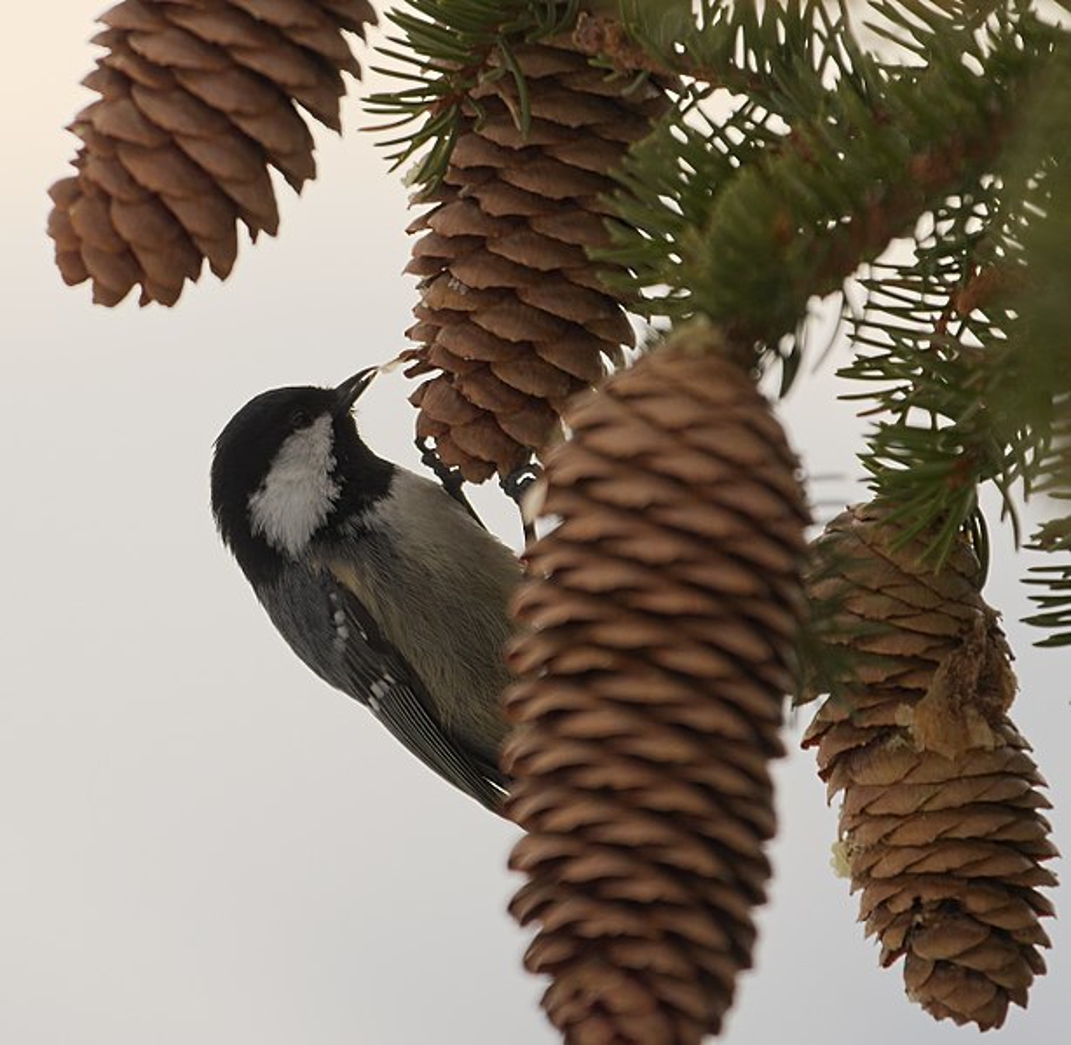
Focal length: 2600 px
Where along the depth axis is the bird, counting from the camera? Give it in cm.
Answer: 35.1
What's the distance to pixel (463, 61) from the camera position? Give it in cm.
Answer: 21.3
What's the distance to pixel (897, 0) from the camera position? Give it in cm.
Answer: 20.2
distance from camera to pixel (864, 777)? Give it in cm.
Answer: 21.8
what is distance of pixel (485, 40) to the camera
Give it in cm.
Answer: 21.2
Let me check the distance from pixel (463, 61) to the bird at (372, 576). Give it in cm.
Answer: 14.5
